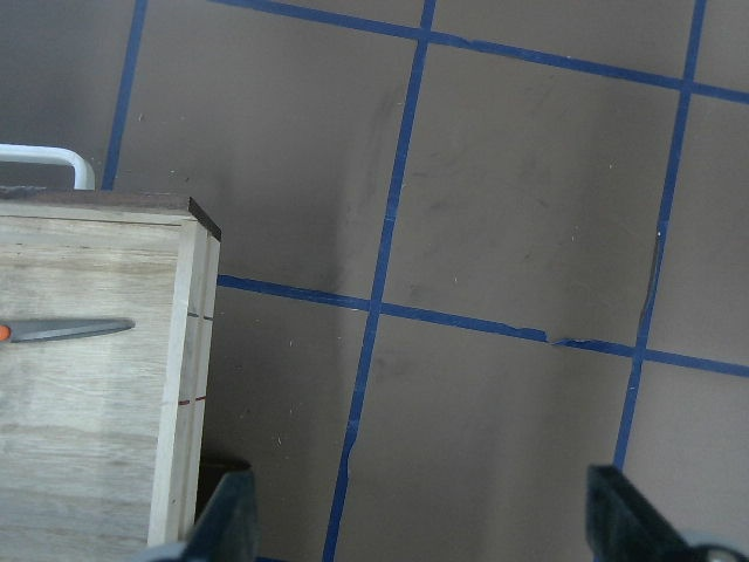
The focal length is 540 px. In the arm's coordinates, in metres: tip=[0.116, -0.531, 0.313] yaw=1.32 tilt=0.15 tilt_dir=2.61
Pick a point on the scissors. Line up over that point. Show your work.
Scissors: pixel (14, 330)
Where the gripper would land: (380, 363)
Error right in the image ≈ -0.243 m
Error up in the image ≈ 0.040 m
Image right, in the arm's axes = (cos(yaw), sin(yaw)) = (cos(1.32), sin(1.32)) = (0.248, 0.969)
Image up, in the arm's axes = (-sin(yaw), cos(yaw)) = (-0.969, 0.248)
Move = error right × image right + error up × image up = -0.243 × (0.248, 0.969) + 0.040 × (-0.969, 0.248) = (-0.099, -0.226) m
New position = tip + move = (0.116, -0.531) + (-0.099, -0.226) = (0.017, -0.757) m
Distance to move = √((-0.099)² + (-0.226)²) = 0.247 m
Lined up already (within 0.02 m)? 0.247 ≥ 0.02, so no
